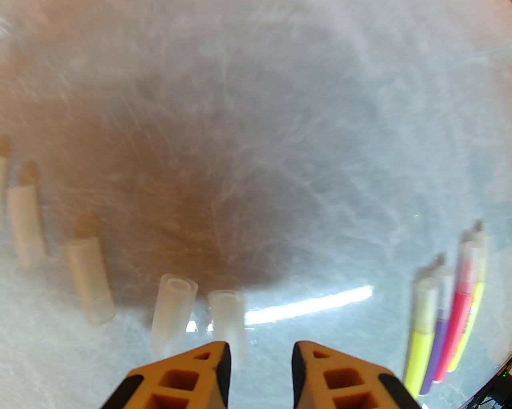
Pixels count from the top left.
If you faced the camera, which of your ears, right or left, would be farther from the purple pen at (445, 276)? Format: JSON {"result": "right"}
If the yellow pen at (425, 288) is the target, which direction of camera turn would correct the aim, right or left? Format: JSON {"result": "right"}
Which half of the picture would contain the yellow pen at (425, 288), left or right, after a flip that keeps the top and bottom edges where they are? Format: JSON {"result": "left"}
